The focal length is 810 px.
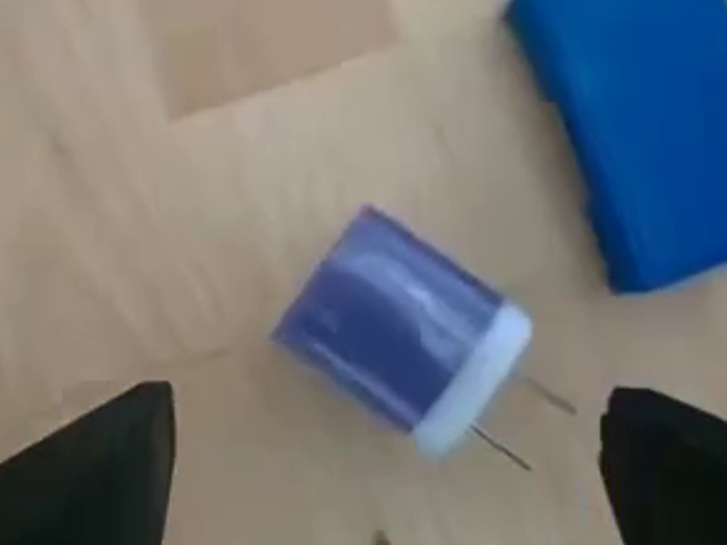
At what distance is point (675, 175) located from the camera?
14.4 centimetres

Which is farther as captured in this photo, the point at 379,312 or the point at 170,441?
the point at 379,312

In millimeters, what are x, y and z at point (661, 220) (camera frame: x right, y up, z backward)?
(51, 9, -143)

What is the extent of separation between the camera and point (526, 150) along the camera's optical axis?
159 millimetres

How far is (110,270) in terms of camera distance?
15.2 cm

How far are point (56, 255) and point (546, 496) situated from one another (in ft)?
0.344

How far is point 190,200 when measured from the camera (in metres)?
0.154

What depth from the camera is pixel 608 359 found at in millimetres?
158

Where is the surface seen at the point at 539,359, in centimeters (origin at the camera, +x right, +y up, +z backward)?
(3.3, -1.7, -15.7)

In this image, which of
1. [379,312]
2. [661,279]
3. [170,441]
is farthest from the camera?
[661,279]

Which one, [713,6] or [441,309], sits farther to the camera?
[713,6]

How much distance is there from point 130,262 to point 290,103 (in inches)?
1.72

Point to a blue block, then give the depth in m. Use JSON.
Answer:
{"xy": [663, 105], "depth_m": 0.145}

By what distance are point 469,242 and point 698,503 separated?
80 mm

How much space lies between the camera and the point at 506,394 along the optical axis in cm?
15.6

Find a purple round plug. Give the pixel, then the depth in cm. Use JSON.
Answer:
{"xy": [404, 362], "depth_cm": 12.2}

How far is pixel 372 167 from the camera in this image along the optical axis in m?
0.157

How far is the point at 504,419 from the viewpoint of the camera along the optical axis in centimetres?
15.6

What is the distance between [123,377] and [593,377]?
0.090m
